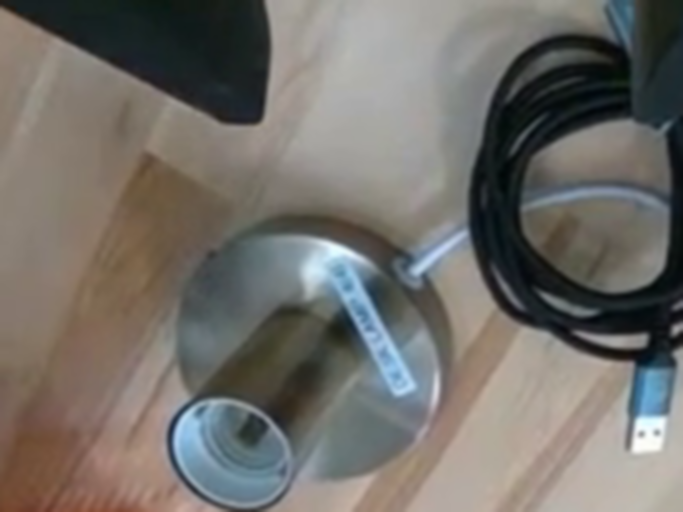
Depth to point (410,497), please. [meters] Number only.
0.405
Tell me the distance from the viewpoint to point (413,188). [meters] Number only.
0.358
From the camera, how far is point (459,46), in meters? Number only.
0.335
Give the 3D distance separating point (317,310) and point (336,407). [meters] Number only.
0.034
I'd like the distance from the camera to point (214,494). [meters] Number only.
0.332
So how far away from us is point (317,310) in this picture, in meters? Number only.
0.365
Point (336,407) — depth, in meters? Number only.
0.354
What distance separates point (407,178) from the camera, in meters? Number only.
0.357
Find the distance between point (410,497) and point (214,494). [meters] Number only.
0.100
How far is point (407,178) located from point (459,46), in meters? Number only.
0.049
